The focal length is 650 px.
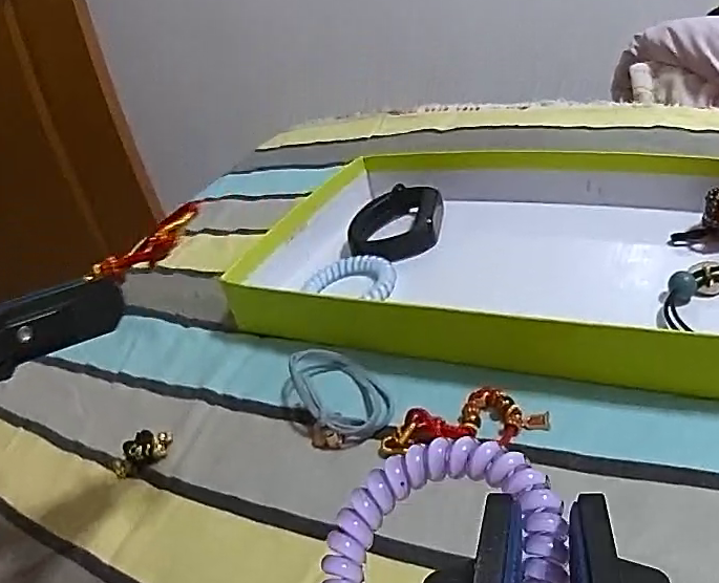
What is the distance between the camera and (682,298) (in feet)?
0.855

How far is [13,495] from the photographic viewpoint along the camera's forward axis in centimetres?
30.9

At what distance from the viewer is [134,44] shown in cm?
134.8

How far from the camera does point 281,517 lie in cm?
24.3

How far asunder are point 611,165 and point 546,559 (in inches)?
11.23

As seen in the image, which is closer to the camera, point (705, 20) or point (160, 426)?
point (160, 426)

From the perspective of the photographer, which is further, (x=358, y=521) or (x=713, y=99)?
(x=713, y=99)

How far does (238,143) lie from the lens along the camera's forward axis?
1475 millimetres

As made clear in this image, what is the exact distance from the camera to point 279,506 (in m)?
0.247

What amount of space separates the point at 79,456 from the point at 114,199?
3.088 ft

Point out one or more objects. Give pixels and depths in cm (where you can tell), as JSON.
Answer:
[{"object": "purple coil tie", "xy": [428, 489]}, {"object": "blue hair band", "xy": [334, 394]}, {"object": "small dark charm", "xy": [140, 452], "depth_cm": 29.3}]

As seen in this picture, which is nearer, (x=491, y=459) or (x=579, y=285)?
(x=491, y=459)

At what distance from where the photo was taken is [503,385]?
261 millimetres

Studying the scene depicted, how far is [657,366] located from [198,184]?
4.702ft

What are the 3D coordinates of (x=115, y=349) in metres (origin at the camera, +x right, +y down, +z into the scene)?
(-0.158, 0.033, 0.394)

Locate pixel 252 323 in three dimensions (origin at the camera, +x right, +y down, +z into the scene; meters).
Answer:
(-0.058, 0.016, 0.348)

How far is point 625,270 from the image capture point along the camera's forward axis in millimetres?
298

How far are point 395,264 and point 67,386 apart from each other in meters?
0.220
